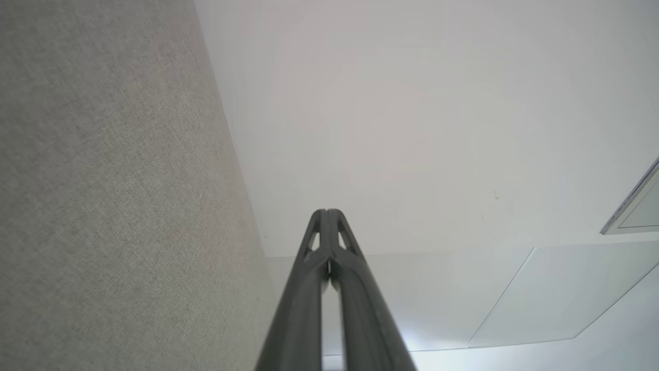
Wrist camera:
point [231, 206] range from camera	38 centimeters.
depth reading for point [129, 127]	18 centimeters.
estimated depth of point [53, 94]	13 centimeters.
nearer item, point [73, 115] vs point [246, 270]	Point [73, 115].
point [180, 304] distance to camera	24 centimeters.
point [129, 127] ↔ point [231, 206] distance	21 centimeters.
